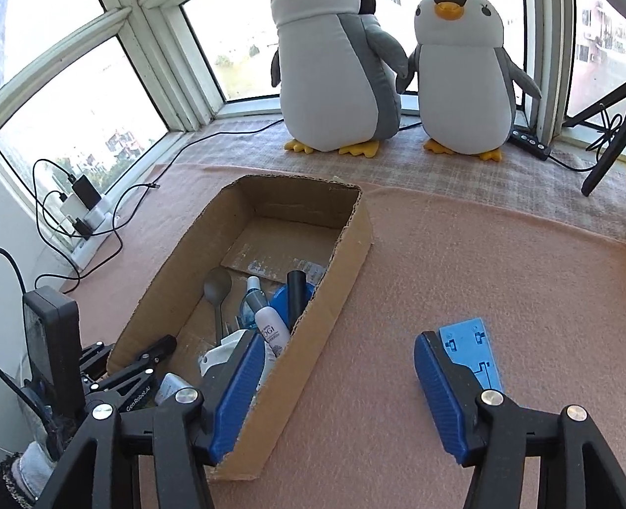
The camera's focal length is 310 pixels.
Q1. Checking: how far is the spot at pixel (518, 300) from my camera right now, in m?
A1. ~0.216m

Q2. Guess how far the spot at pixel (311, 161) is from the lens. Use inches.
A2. ~16.8in

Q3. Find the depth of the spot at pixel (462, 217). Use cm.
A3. ~28.6cm

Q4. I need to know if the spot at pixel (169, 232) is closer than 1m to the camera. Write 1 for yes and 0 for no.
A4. 1

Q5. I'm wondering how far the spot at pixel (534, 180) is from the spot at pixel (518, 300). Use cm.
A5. ~17.2cm

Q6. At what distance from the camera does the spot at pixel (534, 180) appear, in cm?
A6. ~28.7cm

